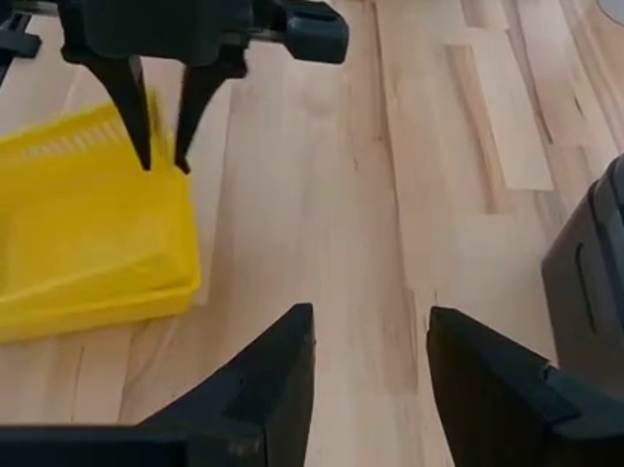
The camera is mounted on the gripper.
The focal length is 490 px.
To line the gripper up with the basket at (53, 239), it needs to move 0.20 m to the left.
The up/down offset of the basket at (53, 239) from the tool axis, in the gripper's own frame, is 0.06 m down.
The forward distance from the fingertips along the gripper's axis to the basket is 0.21 m.
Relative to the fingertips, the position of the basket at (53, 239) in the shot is higher.
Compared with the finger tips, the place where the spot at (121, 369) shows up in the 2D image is lower.
